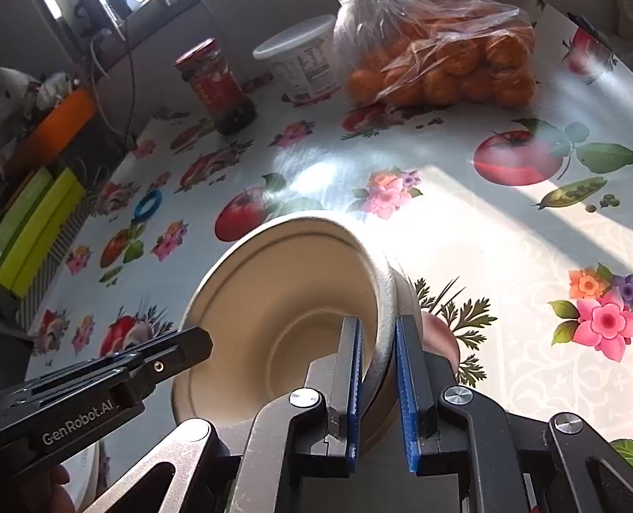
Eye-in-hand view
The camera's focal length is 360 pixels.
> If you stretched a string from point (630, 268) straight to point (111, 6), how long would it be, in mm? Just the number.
880
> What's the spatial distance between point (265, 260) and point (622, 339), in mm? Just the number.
196
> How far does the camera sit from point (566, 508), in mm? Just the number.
42
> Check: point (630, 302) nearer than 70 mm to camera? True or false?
False
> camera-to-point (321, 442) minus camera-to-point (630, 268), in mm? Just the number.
-67
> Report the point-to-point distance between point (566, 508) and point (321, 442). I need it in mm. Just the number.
54
